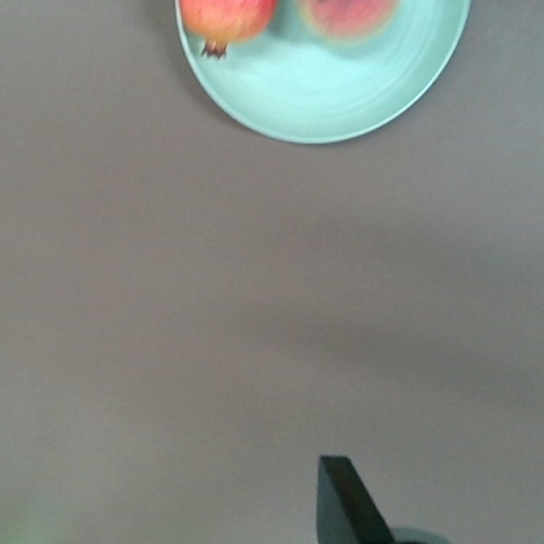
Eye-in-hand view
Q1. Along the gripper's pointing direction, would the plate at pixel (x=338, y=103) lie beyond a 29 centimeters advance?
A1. yes

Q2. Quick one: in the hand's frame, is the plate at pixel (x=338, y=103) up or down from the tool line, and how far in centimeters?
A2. up 13.8 centimeters

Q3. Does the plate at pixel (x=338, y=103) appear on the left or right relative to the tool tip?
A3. right

